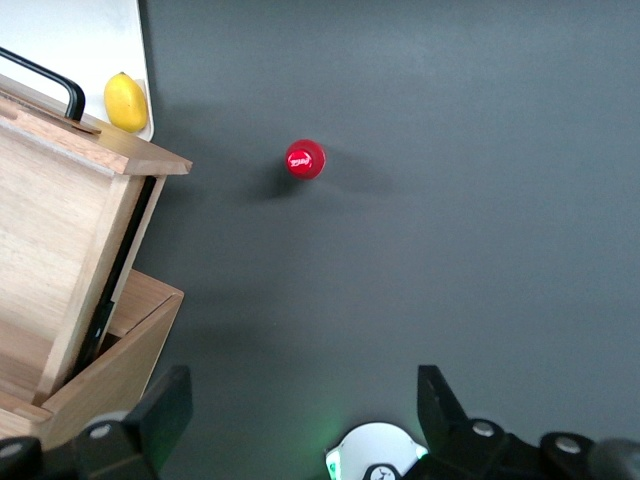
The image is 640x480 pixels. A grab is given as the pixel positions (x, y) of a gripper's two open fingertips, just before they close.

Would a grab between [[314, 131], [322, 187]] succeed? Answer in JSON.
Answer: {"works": false, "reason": "slips"}

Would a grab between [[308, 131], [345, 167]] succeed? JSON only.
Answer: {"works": false, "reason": "misses"}

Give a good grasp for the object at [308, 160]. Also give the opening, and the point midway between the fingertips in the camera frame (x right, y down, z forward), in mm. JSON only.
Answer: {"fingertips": [[283, 144], [321, 178]], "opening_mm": 60, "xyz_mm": [-26, -94, 459]}

